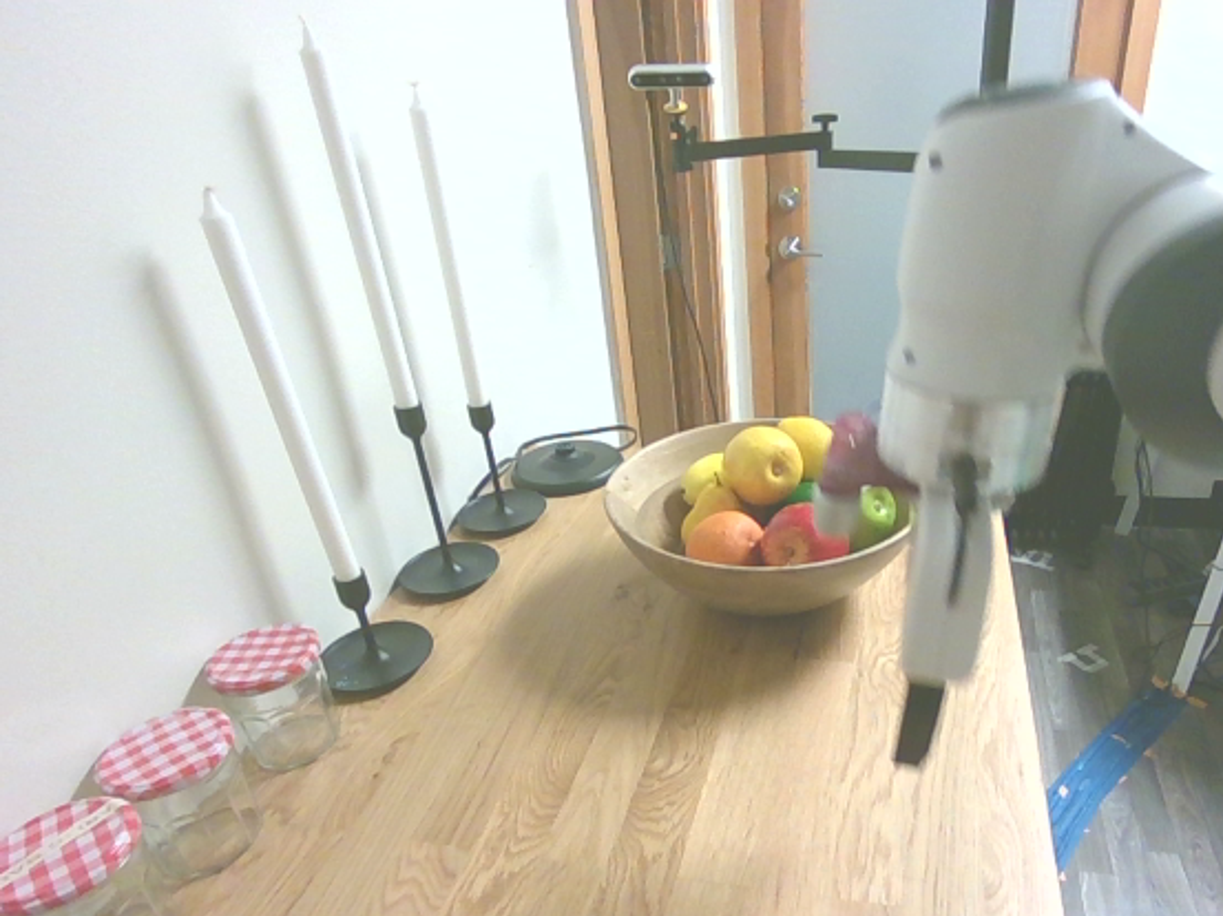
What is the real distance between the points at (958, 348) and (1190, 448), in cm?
11.1
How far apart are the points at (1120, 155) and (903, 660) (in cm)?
23.7
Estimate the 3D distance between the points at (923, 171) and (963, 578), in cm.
18.1
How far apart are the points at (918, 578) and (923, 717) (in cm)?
12.0
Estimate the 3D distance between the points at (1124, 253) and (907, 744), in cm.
27.9
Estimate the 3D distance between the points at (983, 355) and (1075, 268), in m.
0.051
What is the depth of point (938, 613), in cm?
39.5
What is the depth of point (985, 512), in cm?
42.2
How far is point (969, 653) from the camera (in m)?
0.399
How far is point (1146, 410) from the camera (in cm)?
32.3
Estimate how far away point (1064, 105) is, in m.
0.352
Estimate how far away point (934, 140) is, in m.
0.382
